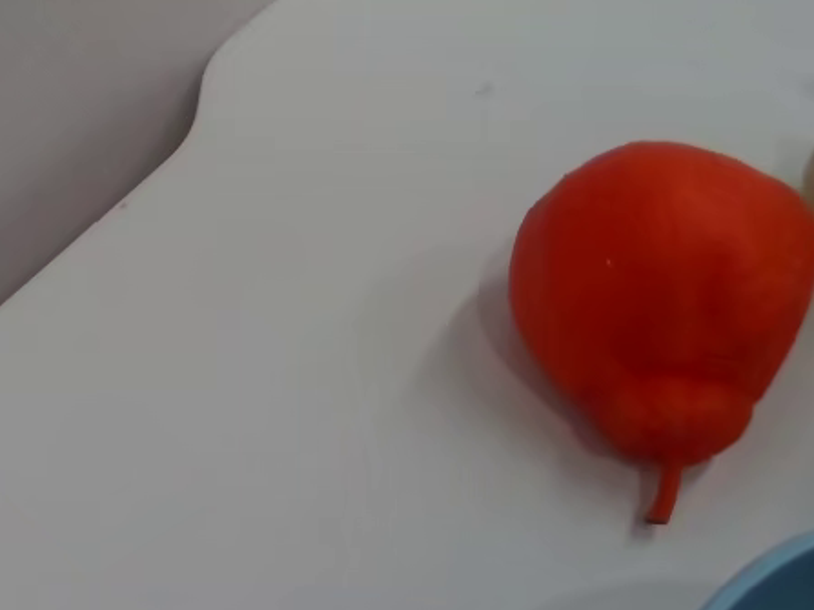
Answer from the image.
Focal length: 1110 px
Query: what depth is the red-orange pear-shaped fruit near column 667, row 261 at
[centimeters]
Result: Estimated at 27.1 centimeters.
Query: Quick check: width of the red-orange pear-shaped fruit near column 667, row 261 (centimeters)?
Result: I'd put it at 7.6 centimeters.
